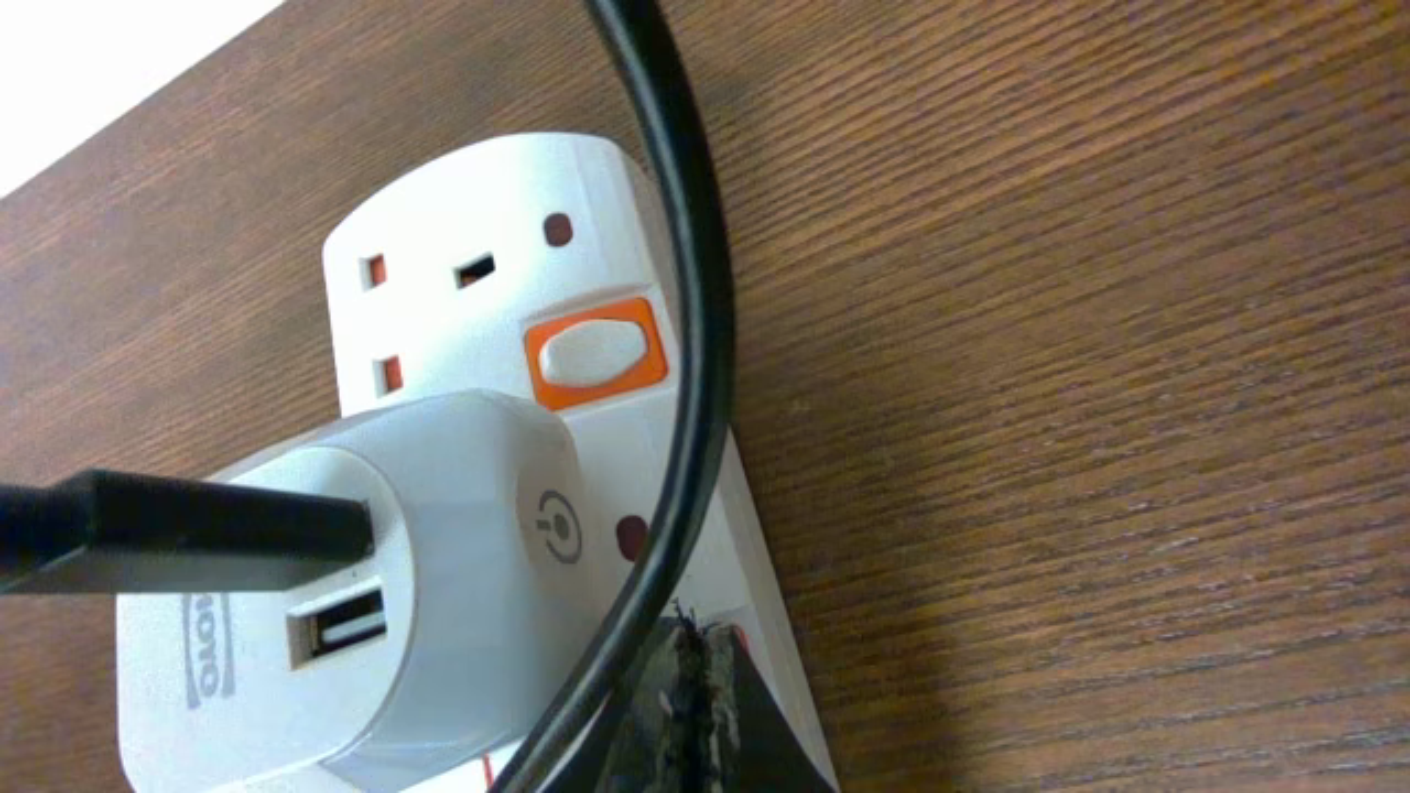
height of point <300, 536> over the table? 7.5 cm
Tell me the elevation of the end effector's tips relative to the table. 4.0 cm
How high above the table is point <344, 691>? 6.5 cm
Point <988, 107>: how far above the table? 0.0 cm
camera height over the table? 13.2 cm
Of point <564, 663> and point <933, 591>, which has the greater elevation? Point <564, 663>
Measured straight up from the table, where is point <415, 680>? 6.3 cm
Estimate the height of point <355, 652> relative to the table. 6.5 cm
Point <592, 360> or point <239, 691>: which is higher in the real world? Point <239, 691>
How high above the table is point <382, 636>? 6.4 cm
